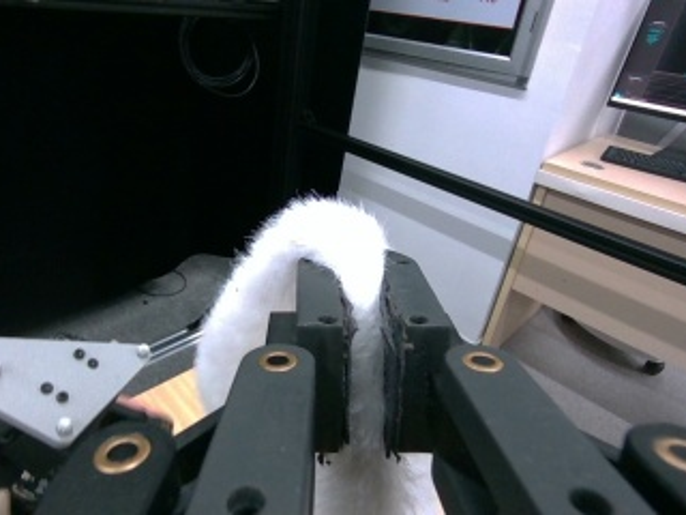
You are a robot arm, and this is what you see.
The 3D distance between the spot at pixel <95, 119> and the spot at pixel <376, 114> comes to 88 cm.
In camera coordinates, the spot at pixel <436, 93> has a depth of 144 cm.
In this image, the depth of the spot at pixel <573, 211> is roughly 129 cm.
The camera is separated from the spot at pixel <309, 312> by 8 cm.
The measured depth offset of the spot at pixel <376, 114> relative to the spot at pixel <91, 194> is 22 cm.
